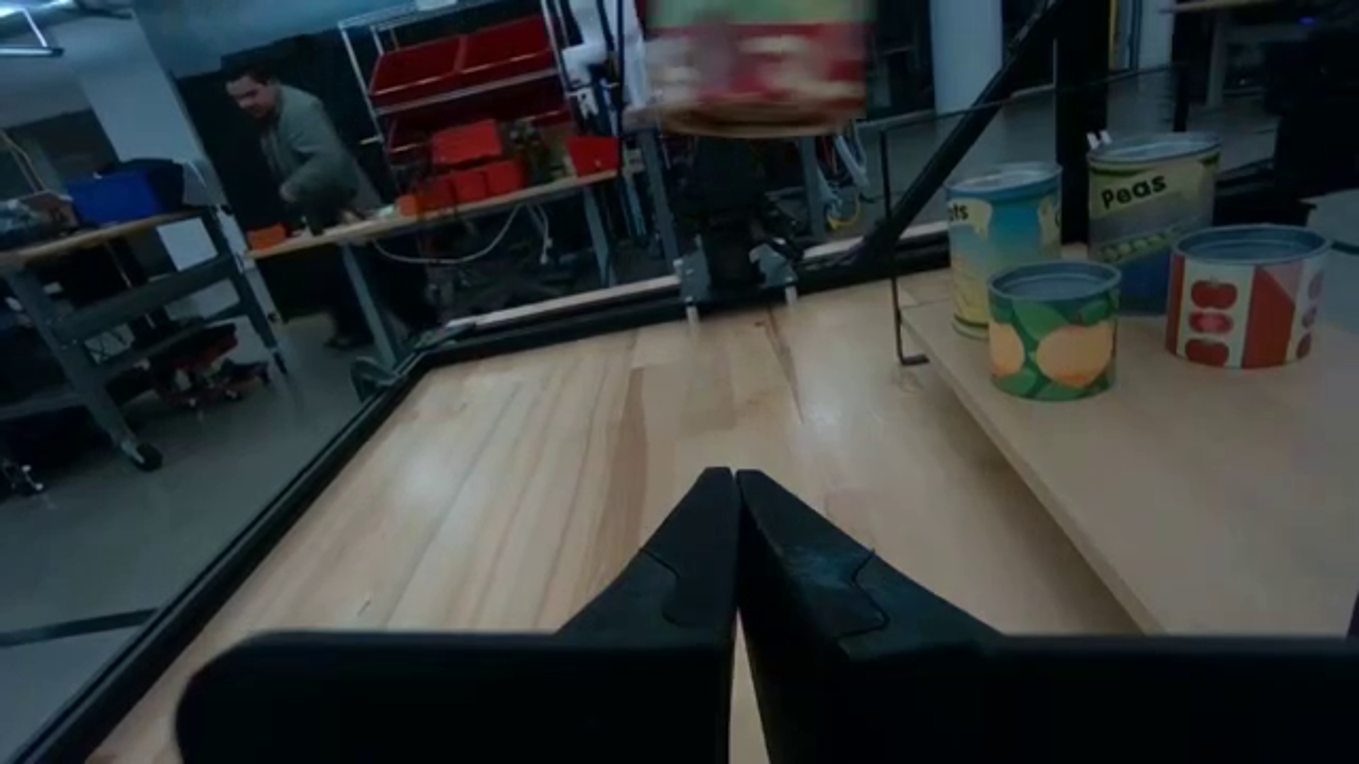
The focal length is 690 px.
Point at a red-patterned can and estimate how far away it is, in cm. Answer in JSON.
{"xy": [1247, 268], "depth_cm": 33.8}
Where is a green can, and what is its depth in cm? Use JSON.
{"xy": [1054, 298], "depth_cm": 34.3}
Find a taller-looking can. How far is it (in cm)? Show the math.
Position in the image: (1154, 170)
Edge pixels: (1155, 134), (1155, 313)
Span in pixels = 313 - 134 = 179 px
Real span ≈ 11.0 cm
Distance from the camera = focal length * real span / span in pixels = 690 * 11.0 / 179 = 42.4 cm
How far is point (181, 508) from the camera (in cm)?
245.1
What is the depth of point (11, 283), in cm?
265.7
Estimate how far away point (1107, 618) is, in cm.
27.6
